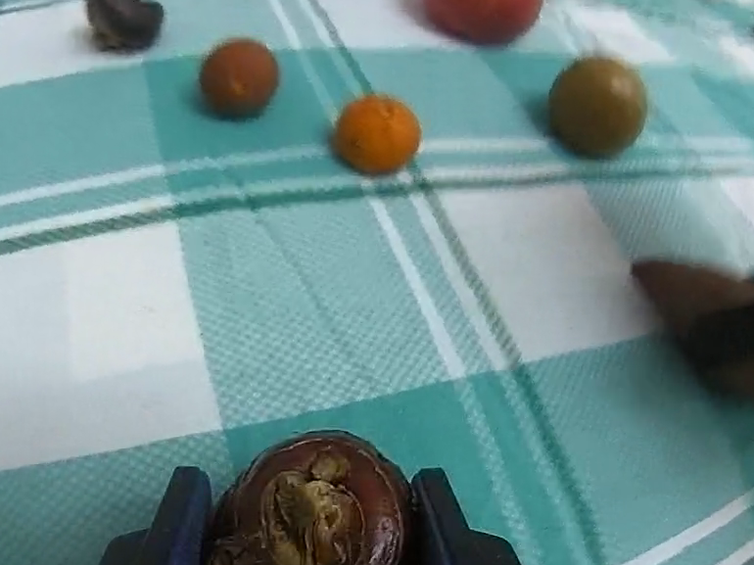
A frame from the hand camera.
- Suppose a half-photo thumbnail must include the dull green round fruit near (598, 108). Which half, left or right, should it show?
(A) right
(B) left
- (A) right
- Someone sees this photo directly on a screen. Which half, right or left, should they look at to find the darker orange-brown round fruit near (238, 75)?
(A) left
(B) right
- (A) left
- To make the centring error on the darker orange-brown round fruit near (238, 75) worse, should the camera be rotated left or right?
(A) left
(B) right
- (B) right
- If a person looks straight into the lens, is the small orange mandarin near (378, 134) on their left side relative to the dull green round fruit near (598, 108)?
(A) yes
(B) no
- (B) no
